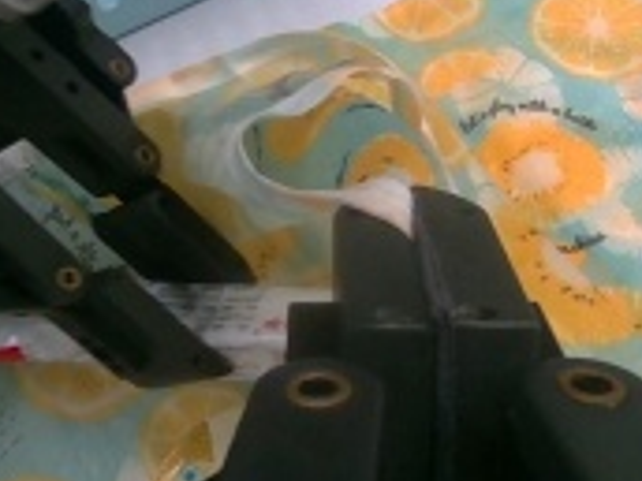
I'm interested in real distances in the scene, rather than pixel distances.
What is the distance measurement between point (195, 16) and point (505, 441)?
0.294 metres

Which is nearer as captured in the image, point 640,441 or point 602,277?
point 640,441

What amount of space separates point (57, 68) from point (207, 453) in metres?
0.103

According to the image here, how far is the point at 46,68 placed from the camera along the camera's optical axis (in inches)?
7.14

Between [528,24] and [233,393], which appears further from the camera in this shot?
[528,24]

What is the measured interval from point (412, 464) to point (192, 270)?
0.129 m

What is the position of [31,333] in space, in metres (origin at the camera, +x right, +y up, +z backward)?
(-0.073, -0.023, -0.207)

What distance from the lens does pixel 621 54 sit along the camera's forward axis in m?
0.307

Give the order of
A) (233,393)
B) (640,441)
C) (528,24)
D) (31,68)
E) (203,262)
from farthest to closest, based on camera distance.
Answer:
(528,24), (233,393), (203,262), (31,68), (640,441)

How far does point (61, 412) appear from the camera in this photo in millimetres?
241

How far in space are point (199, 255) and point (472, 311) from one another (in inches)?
4.97

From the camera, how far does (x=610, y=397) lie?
71 millimetres

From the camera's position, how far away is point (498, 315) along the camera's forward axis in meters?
0.082

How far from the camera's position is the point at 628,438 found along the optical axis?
0.065 m

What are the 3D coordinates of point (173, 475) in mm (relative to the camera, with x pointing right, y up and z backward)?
(-38, -61, -212)

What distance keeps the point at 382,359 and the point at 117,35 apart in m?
0.285

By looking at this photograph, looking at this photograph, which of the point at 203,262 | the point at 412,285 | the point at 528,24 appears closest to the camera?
the point at 412,285

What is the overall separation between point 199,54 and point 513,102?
127 mm

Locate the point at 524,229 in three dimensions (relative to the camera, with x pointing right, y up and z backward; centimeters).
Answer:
(6.7, 0.4, -26.8)

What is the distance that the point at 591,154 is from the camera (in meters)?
0.283

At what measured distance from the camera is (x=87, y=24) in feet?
0.636

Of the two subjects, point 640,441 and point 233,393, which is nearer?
point 640,441

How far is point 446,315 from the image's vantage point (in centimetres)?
8.3
